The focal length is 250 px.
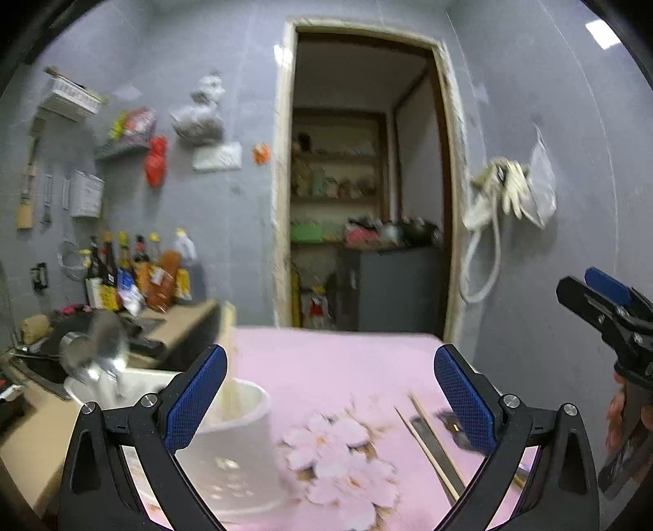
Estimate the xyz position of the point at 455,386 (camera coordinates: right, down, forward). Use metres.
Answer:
(0.049, 0.043, 0.081)

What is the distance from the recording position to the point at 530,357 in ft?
2.05

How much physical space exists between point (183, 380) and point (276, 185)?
0.81 m

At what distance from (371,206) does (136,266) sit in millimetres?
1911

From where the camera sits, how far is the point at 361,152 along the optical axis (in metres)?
2.01

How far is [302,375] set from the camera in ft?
1.25

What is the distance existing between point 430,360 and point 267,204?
0.68 meters

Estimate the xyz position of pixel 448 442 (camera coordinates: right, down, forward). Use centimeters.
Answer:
(14.1, 19.5, 22.0)

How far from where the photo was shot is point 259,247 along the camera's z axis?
0.83 metres

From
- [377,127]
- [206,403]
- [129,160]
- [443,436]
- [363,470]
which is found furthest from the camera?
[377,127]

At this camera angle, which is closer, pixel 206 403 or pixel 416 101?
pixel 206 403

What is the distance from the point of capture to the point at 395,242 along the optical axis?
1.41 meters

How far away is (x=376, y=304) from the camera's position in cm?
128.4

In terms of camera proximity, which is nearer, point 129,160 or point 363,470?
point 363,470

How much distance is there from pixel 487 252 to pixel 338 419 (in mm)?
937

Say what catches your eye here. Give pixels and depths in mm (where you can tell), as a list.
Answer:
- white utensil holder (229, 445): 119 mm
- pale chopstick (227, 351)
- pink flowered cloth (327, 368): 404 mm

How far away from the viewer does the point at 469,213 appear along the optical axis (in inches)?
31.51

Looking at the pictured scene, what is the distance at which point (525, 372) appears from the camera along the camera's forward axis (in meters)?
0.64
